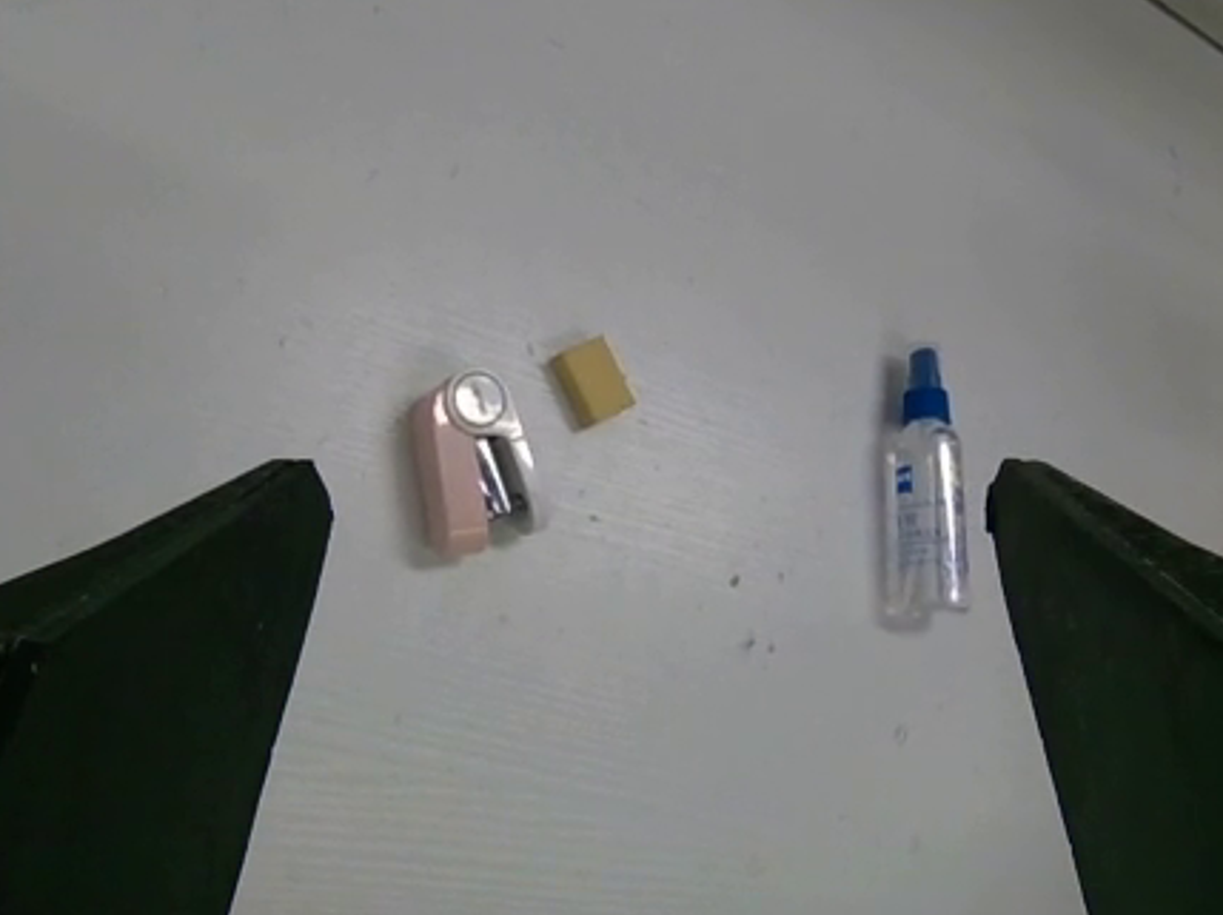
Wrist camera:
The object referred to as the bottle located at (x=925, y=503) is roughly 0.127 m long.
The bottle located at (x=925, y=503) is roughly 0.033 m across.
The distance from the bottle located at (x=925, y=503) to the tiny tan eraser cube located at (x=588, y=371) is 0.172 m.
